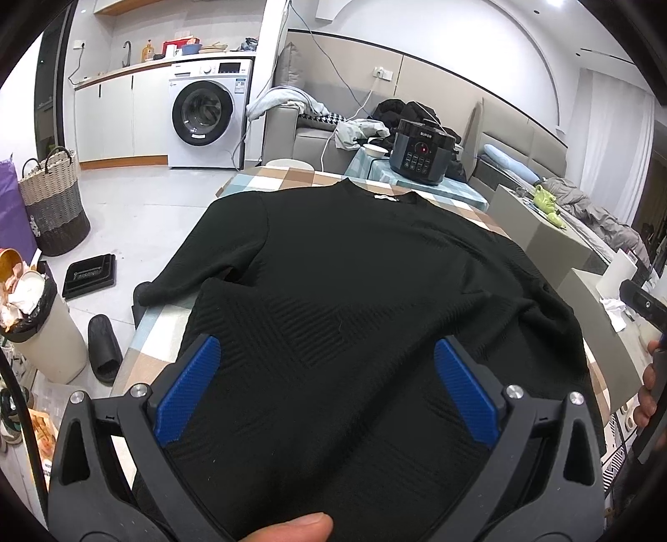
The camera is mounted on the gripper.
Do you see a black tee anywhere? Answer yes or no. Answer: yes
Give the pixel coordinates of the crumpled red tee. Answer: I don't see any crumpled red tee in this image.
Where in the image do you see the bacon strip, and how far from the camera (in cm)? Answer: There isn't a bacon strip in this view.
